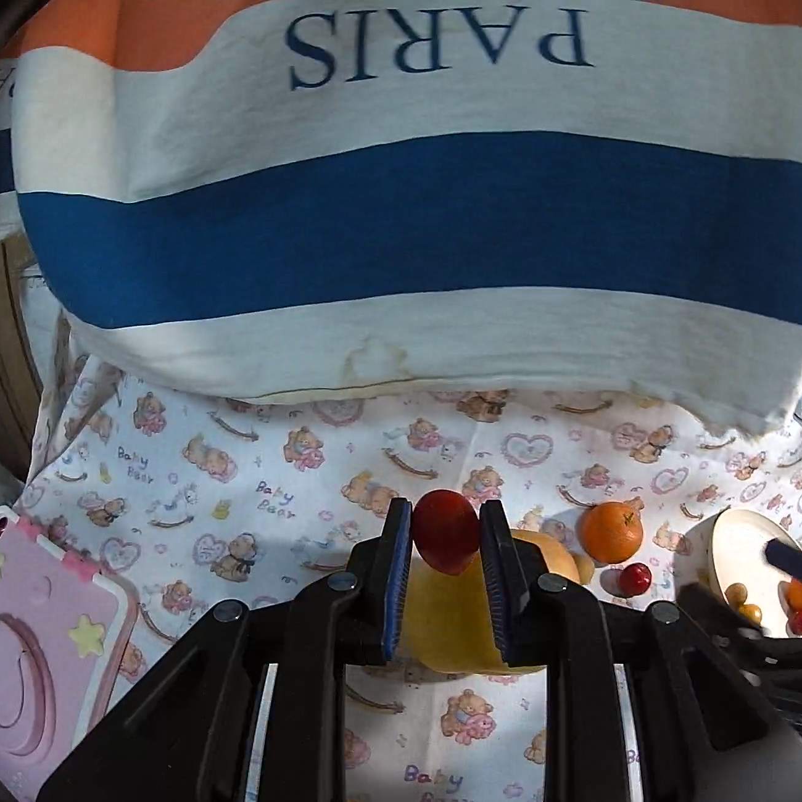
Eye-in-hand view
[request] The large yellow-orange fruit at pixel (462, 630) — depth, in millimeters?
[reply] Roughly 138 millimeters.
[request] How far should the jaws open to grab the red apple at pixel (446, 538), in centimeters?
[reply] Around 2.7 centimeters, I'd say.
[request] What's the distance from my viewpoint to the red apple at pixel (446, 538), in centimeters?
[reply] Depth: 11.6 centimeters.
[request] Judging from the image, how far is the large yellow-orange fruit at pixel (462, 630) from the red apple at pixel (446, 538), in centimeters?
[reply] Best guess: 5.5 centimeters.
